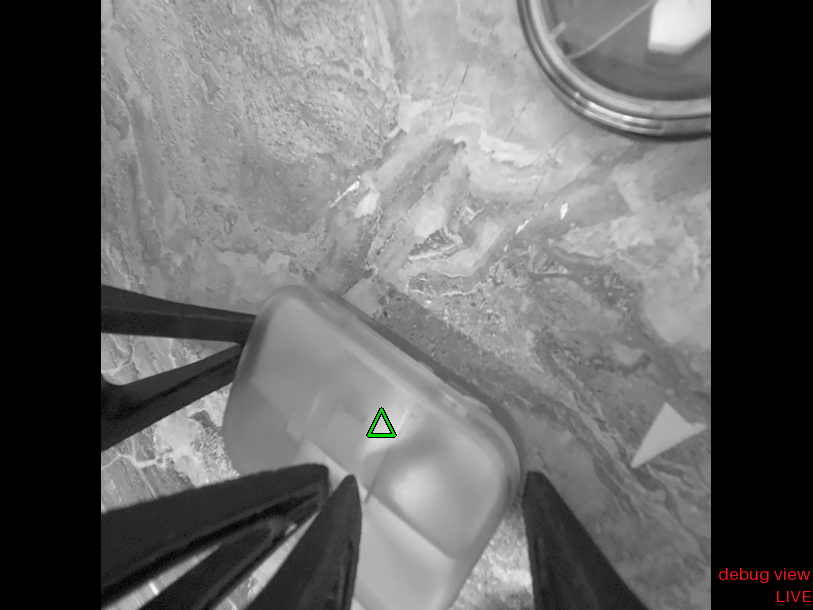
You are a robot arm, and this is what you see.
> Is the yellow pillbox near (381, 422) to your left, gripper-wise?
Yes
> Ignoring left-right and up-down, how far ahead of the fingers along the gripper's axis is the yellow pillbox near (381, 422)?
Looking down the gripper's axis, the fingertips are behind the yellow pillbox near (381, 422) by 1.3 cm.
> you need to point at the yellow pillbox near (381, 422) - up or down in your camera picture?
From the wrist cam's viewpoint, getting the tool on the yellow pillbox near (381, 422) means going up.
